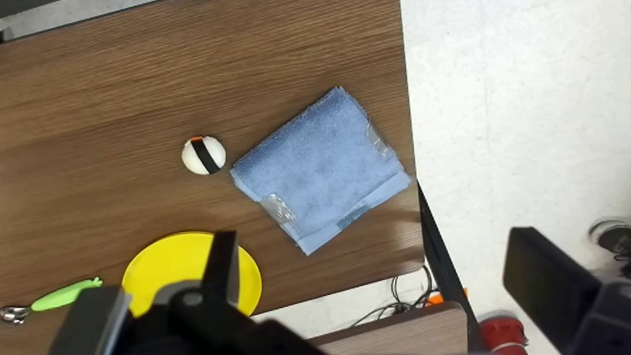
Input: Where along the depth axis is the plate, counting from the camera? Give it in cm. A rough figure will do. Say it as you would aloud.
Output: sixty-four centimetres
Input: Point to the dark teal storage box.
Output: no dark teal storage box in view
